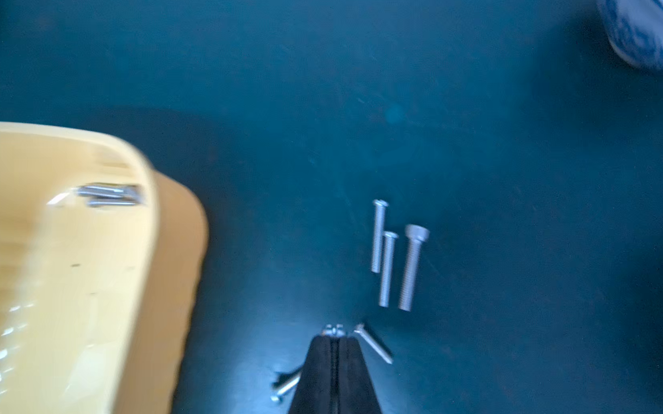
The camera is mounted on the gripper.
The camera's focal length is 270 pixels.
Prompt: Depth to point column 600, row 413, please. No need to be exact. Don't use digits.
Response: fifteen centimetres

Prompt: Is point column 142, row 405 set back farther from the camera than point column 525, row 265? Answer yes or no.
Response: no

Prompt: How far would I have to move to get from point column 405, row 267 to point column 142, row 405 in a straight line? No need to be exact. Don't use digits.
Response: sixteen centimetres

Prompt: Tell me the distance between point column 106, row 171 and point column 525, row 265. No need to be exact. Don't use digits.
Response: thirty-one centimetres

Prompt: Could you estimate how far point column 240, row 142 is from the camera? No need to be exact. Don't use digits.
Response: twenty-one centimetres

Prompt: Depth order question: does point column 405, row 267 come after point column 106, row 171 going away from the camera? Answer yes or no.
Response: no

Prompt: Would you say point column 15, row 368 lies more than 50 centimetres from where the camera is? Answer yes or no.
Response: no

